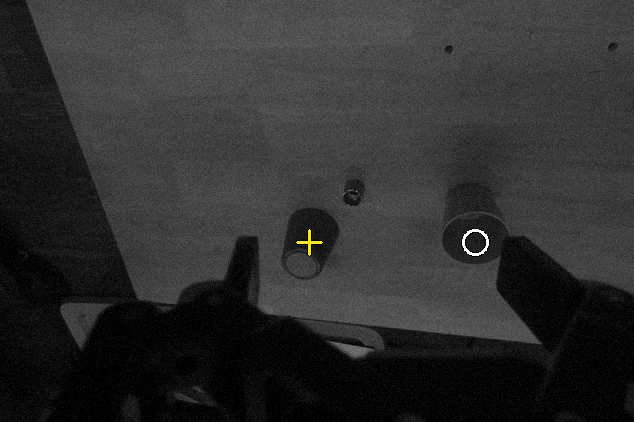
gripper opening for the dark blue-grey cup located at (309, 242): 6.6 cm
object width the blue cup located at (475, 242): 7.3 cm
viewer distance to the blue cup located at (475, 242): 53.8 cm
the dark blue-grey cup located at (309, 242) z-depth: 58.7 cm
